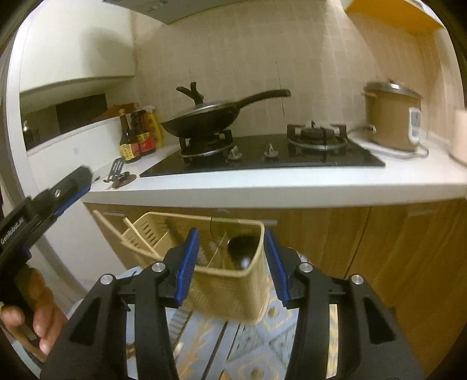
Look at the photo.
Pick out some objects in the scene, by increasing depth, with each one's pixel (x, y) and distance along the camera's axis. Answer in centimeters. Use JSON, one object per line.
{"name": "beige plastic basket", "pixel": [217, 289], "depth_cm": 16.8}
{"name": "black wok", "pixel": [202, 119], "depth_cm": 52.2}
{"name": "black gas stove", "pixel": [301, 146], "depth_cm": 52.8}
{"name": "yellow bottle", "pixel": [152, 121], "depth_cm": 90.3}

